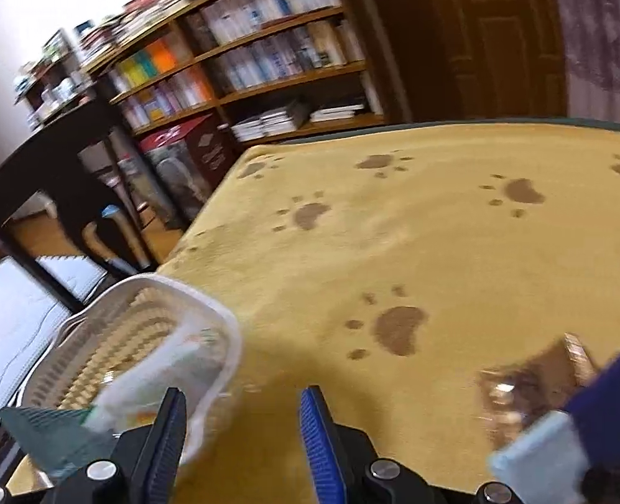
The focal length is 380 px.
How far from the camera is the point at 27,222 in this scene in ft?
13.235

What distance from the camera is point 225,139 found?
1.931m

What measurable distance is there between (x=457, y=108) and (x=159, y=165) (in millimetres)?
1494

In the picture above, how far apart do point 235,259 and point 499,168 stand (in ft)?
0.979

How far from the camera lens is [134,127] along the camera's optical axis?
222.3 centimetres

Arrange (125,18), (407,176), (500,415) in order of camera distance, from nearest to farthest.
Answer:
(500,415) < (407,176) < (125,18)

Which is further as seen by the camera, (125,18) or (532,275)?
(125,18)

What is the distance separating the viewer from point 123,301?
296 millimetres

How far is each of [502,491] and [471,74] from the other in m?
1.783

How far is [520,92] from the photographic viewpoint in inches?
55.47

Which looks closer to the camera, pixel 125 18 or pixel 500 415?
pixel 500 415

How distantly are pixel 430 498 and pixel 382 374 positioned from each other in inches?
7.52

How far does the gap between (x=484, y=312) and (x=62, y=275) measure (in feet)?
5.347

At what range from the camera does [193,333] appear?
243mm

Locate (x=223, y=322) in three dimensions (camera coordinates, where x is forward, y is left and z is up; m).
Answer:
(0.235, 0.054, -0.044)

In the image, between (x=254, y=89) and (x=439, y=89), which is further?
(x=254, y=89)

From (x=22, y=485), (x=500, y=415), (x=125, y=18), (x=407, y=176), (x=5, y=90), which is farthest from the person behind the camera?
(x=5, y=90)

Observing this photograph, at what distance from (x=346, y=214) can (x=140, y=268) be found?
0.604 m

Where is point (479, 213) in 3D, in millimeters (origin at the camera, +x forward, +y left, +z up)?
(333, -160, 39)

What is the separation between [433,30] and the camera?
1.405 meters

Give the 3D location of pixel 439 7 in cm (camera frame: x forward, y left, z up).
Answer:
(131.4, -58.7, 103.7)

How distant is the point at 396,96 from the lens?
1.634m

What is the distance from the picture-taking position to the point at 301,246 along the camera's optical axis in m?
0.372
